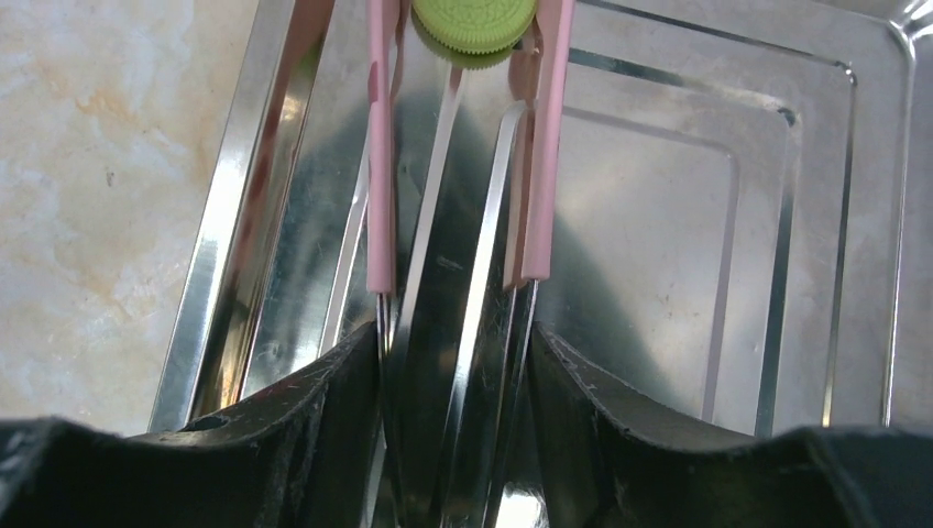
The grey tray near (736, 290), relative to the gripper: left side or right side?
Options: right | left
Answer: right
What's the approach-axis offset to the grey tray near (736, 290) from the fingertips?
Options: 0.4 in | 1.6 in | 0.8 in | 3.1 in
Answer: 0.8 in
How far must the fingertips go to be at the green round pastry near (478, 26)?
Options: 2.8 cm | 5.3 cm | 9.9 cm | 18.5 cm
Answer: 9.9 cm
